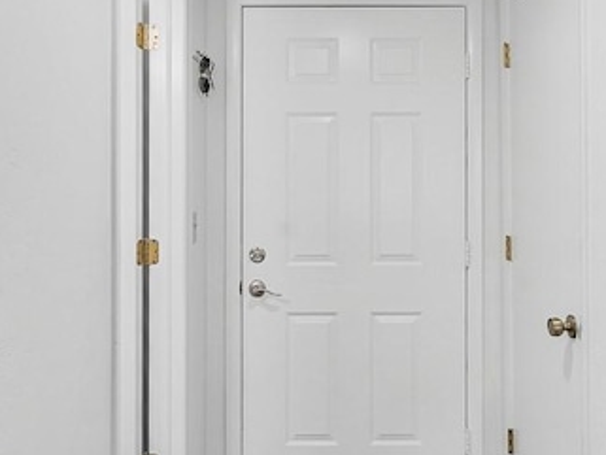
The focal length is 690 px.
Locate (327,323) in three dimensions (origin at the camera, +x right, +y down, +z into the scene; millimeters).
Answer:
(105, 384, 2826)

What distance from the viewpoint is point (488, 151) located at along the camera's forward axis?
2.70m

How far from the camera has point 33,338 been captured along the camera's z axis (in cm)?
127

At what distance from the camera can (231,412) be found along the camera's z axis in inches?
113

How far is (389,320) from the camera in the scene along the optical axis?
281 cm

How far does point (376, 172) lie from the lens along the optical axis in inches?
109

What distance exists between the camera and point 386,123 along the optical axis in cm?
274

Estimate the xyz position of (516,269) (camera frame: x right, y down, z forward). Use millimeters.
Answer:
(787, 153, 2501)

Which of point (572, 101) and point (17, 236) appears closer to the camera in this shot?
point (17, 236)

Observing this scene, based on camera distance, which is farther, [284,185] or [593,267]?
[284,185]

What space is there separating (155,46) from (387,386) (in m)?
1.58

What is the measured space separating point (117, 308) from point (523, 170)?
1.44 m

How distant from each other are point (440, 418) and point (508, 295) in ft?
1.93

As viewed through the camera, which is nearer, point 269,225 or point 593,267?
point 593,267

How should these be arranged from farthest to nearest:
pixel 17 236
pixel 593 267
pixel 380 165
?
pixel 380 165, pixel 593 267, pixel 17 236

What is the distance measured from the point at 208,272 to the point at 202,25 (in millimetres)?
957

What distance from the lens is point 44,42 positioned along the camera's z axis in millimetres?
1273

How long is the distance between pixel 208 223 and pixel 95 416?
1.30 metres

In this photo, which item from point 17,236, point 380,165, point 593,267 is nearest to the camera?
point 17,236

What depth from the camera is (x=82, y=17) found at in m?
1.43

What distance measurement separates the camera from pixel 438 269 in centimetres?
278

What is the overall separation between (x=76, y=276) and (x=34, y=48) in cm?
45

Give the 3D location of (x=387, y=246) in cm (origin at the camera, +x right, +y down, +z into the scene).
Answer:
(35, 7, 279)
